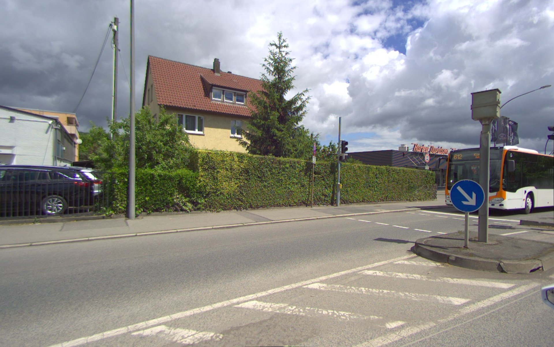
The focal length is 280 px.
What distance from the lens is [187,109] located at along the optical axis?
895 inches

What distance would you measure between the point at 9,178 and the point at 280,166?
8684 millimetres

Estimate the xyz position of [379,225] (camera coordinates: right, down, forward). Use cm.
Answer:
(309, 147, 873)

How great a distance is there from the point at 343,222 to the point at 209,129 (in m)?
17.3

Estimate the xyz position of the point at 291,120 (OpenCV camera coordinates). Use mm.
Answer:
(659, -2902, 15507)

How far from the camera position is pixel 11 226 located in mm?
7143

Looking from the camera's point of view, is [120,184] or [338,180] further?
[338,180]

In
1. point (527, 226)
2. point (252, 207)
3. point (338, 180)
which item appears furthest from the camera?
point (338, 180)

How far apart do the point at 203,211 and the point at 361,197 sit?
885 cm

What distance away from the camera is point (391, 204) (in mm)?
14536

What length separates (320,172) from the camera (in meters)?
13.6

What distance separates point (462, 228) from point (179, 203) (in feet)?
29.7

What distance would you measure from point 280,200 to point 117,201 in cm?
614

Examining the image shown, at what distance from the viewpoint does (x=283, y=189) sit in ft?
40.6

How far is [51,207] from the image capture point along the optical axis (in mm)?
8670

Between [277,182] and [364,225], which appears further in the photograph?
[277,182]

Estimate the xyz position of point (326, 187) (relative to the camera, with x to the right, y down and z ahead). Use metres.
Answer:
(2.33, 0.56, 13.94)

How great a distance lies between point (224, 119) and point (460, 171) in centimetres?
1770

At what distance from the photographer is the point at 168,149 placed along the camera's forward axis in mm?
10306

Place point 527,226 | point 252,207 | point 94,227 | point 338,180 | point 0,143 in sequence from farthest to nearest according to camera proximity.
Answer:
point 0,143 > point 338,180 > point 252,207 > point 527,226 > point 94,227

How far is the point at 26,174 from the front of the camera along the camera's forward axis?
768 centimetres

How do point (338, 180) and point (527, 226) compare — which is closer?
point (527, 226)

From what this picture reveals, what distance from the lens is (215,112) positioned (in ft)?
78.6
